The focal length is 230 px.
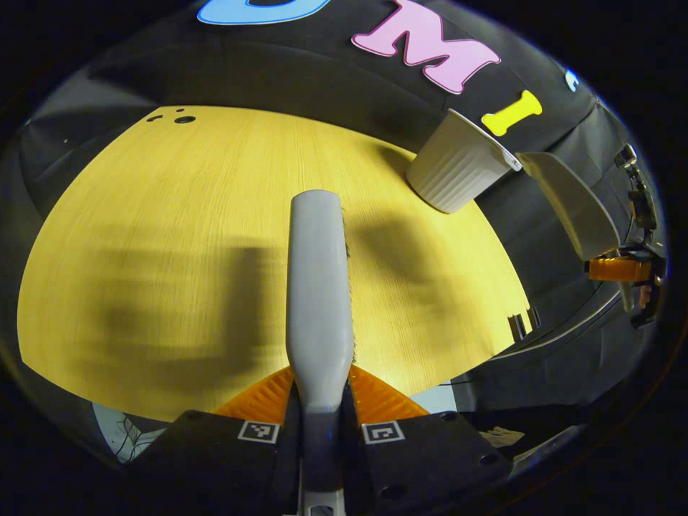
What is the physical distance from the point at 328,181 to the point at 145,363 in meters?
0.40

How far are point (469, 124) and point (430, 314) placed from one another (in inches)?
15.65

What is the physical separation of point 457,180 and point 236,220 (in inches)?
16.82

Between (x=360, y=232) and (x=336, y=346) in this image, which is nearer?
(x=336, y=346)

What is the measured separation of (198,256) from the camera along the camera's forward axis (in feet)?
0.70

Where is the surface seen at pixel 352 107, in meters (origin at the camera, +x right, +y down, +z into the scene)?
(0.037, -0.470, 0.503)

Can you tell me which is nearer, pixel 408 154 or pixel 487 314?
pixel 487 314

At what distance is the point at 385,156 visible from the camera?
22.43 inches

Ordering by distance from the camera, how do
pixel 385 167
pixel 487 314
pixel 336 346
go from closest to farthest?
1. pixel 336 346
2. pixel 487 314
3. pixel 385 167

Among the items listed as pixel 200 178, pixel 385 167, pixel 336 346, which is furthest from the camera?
pixel 385 167

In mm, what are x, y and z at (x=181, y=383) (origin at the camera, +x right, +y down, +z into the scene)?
(-142, 129, 137)

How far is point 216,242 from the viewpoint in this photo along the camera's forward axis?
9.11 inches

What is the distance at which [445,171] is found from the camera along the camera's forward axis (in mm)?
422

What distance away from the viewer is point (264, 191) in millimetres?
309

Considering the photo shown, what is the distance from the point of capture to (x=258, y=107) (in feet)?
1.51

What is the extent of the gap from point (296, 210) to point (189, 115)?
0.55 metres

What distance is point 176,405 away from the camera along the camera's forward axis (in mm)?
121

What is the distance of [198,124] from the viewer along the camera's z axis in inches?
13.83

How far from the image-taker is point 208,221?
0.24 metres

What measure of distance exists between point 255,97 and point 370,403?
0.69m

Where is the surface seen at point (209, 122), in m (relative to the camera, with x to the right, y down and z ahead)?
(-0.297, -0.361, 0.371)

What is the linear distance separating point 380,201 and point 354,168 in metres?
0.11

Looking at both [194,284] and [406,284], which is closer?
[194,284]
